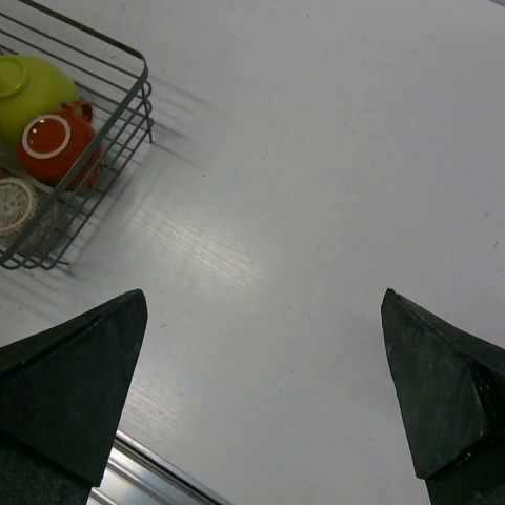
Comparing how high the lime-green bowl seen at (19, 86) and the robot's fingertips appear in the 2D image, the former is higher.
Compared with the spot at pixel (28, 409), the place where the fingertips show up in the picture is higher.
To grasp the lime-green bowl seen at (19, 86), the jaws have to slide left.
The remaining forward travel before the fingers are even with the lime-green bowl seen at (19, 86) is 32.4 cm.
